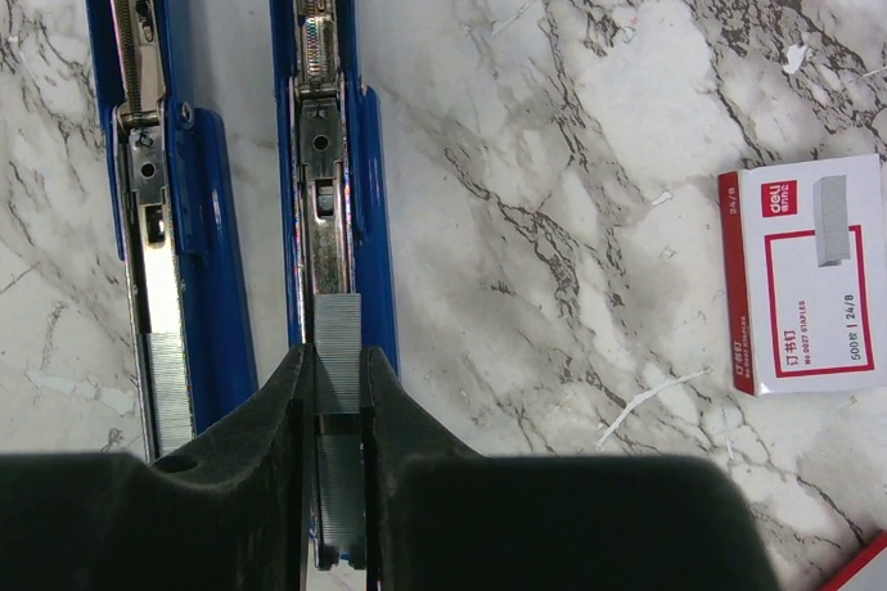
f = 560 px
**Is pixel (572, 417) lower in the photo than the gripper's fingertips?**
Yes.

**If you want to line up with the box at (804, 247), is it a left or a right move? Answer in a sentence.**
Compared with the jaws, the box at (804, 247) is off to the right.

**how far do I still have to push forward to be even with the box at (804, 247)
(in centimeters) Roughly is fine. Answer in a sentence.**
Looking down the gripper's axis, the fingertips are behind the box at (804, 247) by 3cm.

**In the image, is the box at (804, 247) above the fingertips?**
Yes.

